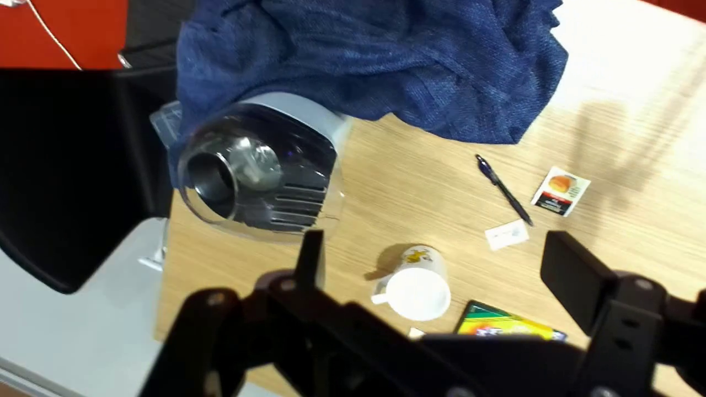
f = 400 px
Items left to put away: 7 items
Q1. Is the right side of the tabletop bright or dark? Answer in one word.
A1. Bright

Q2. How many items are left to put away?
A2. 7 items

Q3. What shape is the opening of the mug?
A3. Round

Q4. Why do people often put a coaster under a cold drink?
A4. A coaster keeps moisture from the glass from marking the table.

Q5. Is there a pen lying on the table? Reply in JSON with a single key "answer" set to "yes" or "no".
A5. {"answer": "yes"}

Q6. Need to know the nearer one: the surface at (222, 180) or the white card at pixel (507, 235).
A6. the surface at (222, 180)

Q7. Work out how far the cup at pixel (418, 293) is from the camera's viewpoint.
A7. ~62.6 cm

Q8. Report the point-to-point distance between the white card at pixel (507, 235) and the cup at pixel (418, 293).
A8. ~16.6 cm

